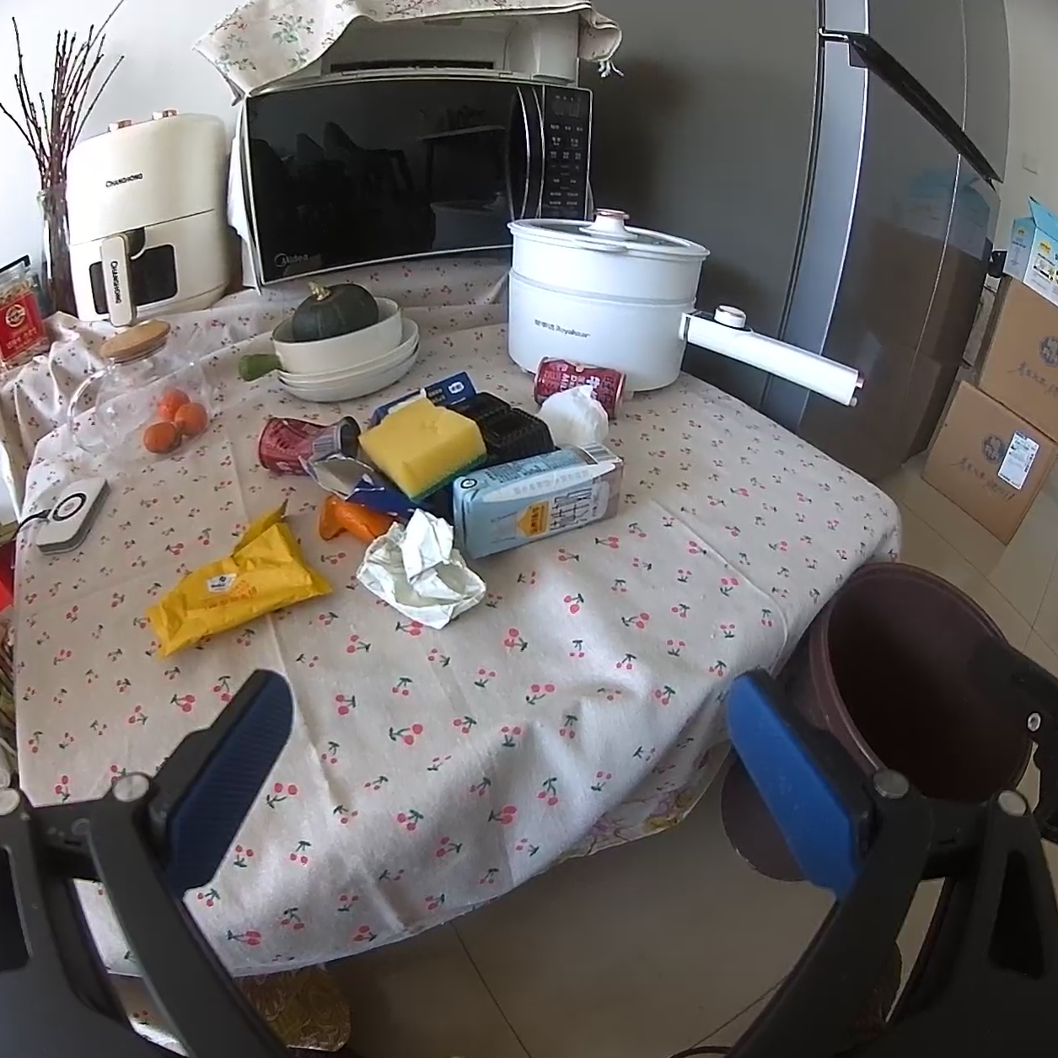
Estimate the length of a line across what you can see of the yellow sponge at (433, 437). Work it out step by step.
True span ≈ 6.6 cm
Edge pixels: (381, 470), (466, 417)
Span in the image = √((466 − 381)² + (470 − 417)²) = 100 px
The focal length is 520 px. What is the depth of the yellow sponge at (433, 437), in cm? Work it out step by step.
Distance = focal length × true span ÷ span in the image = 520 × 6.6 ÷ 100 = 34.3 cm
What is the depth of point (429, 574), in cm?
29.9
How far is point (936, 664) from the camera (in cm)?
39.1
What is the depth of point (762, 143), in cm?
48.6
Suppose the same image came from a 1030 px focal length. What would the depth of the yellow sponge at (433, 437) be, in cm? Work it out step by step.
Distance = focal length × true span ÷ span in the image = 1030 × 6.6 ÷ 100 = 68.0 cm
